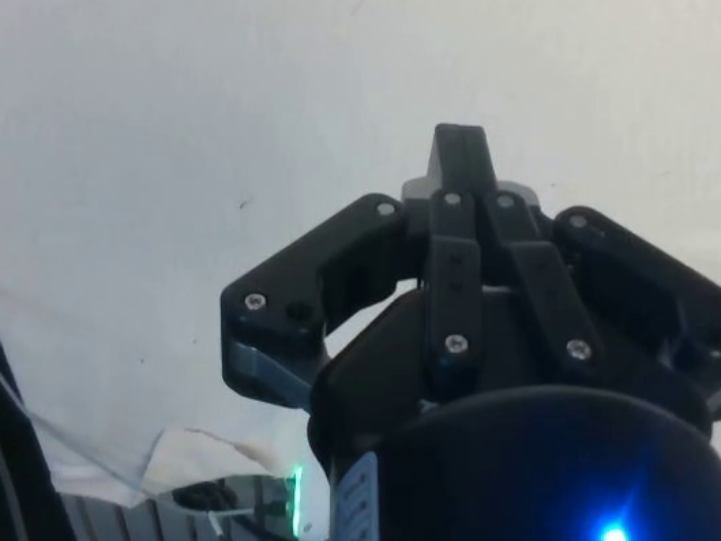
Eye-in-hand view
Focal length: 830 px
**Give an estimate of the distance between the surface at column 51, row 484 and the surface at column 340, row 169. Roughly is fine.**
It's about 54 cm.

**Give an estimate of the distance between the surface at column 353, row 111 and the surface at column 405, row 71. Roughly is fine.**
It's about 5 cm.

**Give an estimate of the distance between the surface at column 386, row 63 and the surface at column 202, row 57. Roughly is fine.**
It's about 12 cm.

